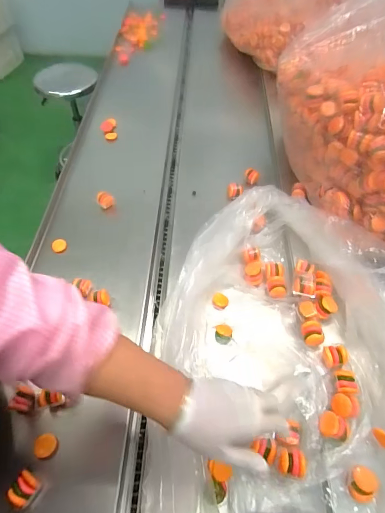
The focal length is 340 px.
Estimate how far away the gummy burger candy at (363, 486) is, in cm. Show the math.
Edge pixels: (362, 465), (362, 503)
Physical size ≈ 4.6 cm
Size in the image = 503 - 465 = 38 px
Distance from the camera = focal length × physical size / size in the image = 340 × 4.6 / 38 = 41.2 cm
